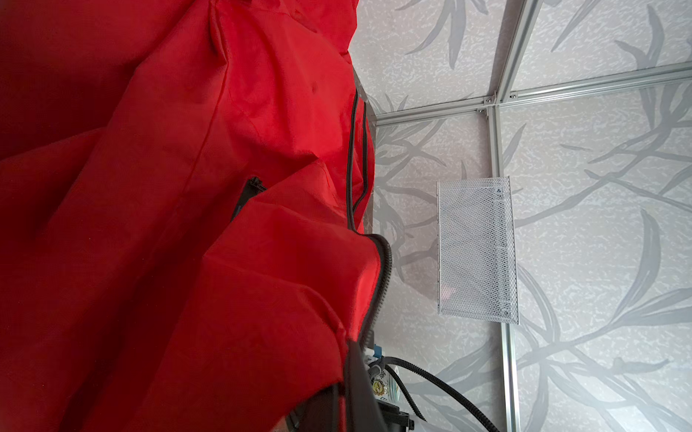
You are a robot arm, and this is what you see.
Q1. In three-dimensional space, how far apart are the spot at pixel column 531, row 147 and the spot at pixel column 84, row 181 in meters? No need to be exact. Reply in plain English.
A1. Straight-line distance, the spot at pixel column 531, row 147 to the spot at pixel column 84, row 181: 0.94 m.

Q2. Compute the depth of the spot at pixel column 84, row 181 in camera coordinates. Use meters. No need to be exact. Reply in plain English.
A2. Looking through the camera, the spot at pixel column 84, row 181 is about 0.12 m away.

Q3. From the camera's point of view, is the spot at pixel column 203, row 158 more than 0.2 m away?
A3. no

Q4. Looking at this photo, what's the depth of the spot at pixel column 158, row 96 in meters? No need to be exact. Reply in plain English.
A4. From the viewpoint of this photo, the spot at pixel column 158, row 96 is 0.15 m away.

Q5. Determine whether the spot at pixel column 531, row 147 is located at a distance greater than 1 m from the camera.
A5. no

Q6. What is the depth value of the spot at pixel column 520, row 166 in meters? No need to be exact. Reply in plain English.
A6. The spot at pixel column 520, row 166 lies at roughly 0.75 m from the camera.

Q7. Does the spot at pixel column 50, row 55 or the spot at pixel column 530, row 16 sit farther from the camera? Reply in plain English.
A7. In this photo, of the spot at pixel column 50, row 55 and the spot at pixel column 530, row 16, the more distant one is the spot at pixel column 530, row 16.

Q8. How far do you reckon the spot at pixel column 203, row 158 is from the spot at pixel column 520, row 166 in meters? No need to be exact. Reply in plain English.
A8. The direct distance between the spot at pixel column 203, row 158 and the spot at pixel column 520, row 166 works out to 0.86 m.

